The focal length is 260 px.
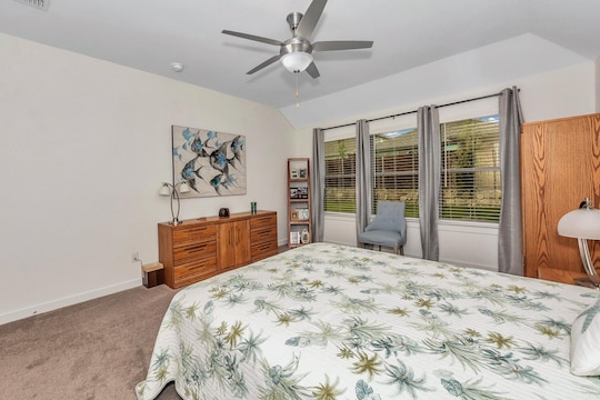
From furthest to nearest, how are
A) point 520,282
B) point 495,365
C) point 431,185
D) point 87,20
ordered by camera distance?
point 431,185, point 87,20, point 520,282, point 495,365

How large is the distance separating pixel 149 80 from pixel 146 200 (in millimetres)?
1558

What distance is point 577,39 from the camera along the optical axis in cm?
244

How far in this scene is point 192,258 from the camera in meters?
3.29

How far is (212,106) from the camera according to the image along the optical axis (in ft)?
12.7

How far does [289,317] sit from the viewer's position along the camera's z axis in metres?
1.27

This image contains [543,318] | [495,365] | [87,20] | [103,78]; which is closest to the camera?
[495,365]

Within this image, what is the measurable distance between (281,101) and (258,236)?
2.39 meters

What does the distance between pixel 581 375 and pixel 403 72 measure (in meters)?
3.38

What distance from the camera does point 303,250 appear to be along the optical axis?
248 centimetres

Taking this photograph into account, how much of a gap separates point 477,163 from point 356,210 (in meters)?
1.82

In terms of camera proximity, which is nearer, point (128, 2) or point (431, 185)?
point (128, 2)

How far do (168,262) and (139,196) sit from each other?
3.02 ft

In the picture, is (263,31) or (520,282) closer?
(520,282)

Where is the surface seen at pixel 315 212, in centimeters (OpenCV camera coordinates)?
(26, 23, 500)

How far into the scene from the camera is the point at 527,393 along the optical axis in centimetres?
83

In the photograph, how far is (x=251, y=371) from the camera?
43.2 inches

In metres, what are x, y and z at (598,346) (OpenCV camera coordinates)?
(0.92, 0.45, 0.90)

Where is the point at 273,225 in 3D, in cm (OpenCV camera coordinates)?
(-46, 41, 440)

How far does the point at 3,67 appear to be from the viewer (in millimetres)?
2204

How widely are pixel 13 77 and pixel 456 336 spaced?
3.98 meters

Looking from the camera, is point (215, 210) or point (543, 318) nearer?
point (543, 318)

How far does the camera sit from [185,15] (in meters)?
2.09
